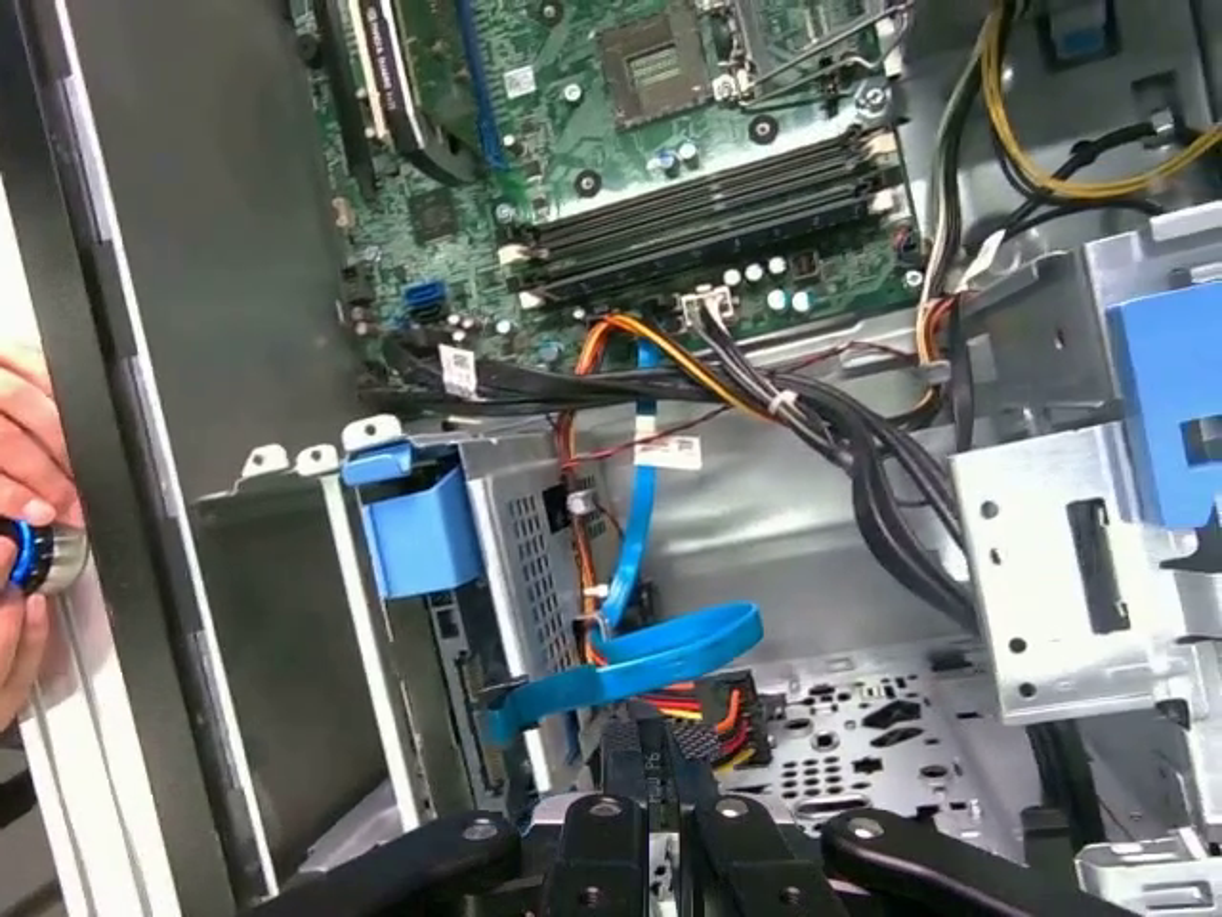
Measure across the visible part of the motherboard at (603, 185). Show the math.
True size ≈ 25.2 cm
Edges: (331, 185), (905, 185)
Apparent size = 905 - 331 = 574 px
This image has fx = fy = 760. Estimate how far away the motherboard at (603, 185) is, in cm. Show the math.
Depth = focal length · true size / apparent size = 760 · 25.2 / 574 = 33.4 cm
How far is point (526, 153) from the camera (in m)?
0.330
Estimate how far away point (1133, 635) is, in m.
0.158
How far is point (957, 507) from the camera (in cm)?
16.5
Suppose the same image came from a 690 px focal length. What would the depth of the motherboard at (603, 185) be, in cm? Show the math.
Depth = focal length · true size / apparent size = 690 · 25.2 / 574 = 30.3 cm
